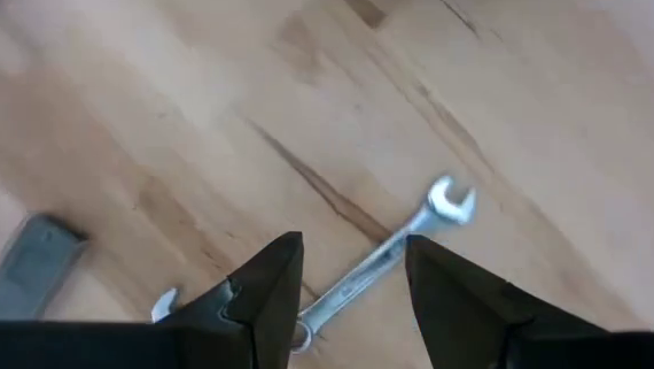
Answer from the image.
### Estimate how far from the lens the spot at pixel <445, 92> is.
17.7 cm

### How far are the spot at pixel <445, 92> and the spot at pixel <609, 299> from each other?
12.9 cm

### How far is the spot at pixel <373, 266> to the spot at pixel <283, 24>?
12.1 cm

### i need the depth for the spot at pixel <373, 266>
17.5 cm

